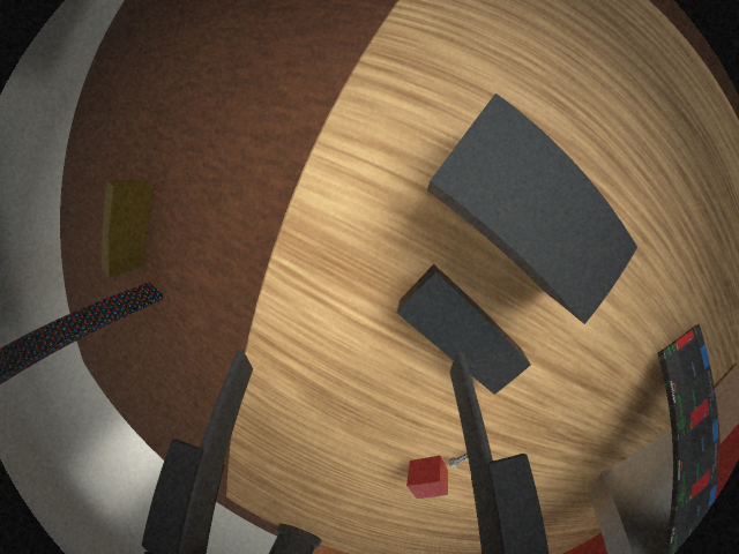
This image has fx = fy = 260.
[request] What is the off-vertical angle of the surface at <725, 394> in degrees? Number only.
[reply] 45
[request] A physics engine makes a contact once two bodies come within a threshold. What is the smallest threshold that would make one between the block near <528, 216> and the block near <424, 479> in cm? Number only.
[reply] 14.9
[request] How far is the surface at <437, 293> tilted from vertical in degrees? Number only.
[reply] 90
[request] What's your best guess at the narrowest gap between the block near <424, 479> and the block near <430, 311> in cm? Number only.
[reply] 8.7
